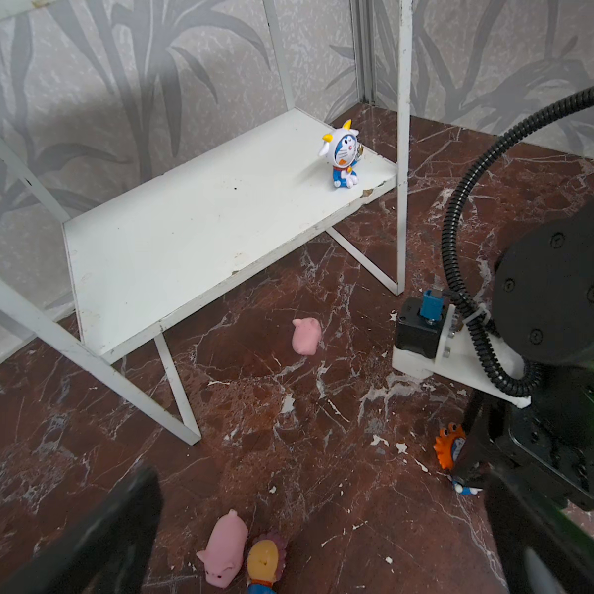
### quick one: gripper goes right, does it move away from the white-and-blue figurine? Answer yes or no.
no

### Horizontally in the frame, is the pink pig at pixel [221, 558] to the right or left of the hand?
left

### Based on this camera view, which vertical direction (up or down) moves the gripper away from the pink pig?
up

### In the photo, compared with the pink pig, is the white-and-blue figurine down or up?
up

